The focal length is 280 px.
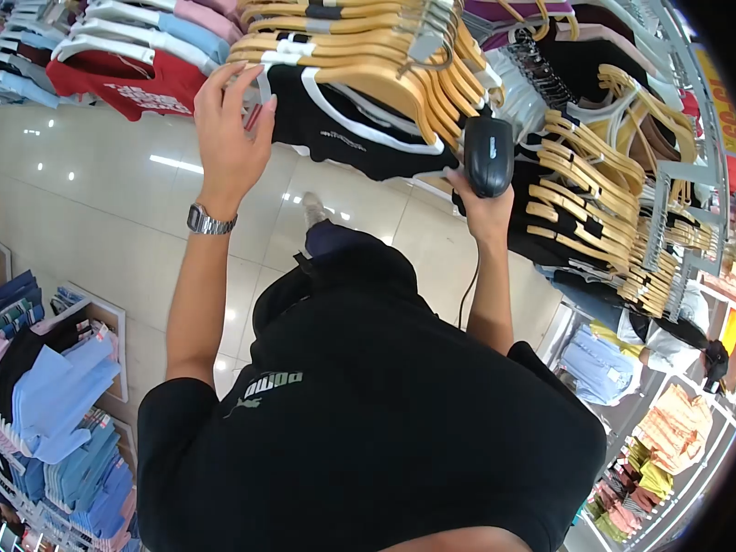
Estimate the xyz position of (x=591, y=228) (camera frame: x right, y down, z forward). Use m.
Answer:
(0.421, -0.086, 0.397)

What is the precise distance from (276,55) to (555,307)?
215.3cm

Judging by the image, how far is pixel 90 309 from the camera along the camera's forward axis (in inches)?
38.31

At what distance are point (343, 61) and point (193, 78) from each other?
262 millimetres

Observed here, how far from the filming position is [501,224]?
1.150 feet

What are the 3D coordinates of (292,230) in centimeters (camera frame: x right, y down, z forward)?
(-33.7, -20.4, 123.0)

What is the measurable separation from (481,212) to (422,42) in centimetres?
23.3

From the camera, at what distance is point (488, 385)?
43.1 cm

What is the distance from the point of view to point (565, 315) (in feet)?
5.501

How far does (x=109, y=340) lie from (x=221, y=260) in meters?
1.217

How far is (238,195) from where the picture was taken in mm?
275

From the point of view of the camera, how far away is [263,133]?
26.0cm

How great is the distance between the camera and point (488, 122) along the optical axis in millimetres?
296

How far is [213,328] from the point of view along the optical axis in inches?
13.45

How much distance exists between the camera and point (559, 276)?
36.24 inches

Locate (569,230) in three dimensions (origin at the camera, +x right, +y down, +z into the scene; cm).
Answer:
(35.2, -7.7, 39.3)
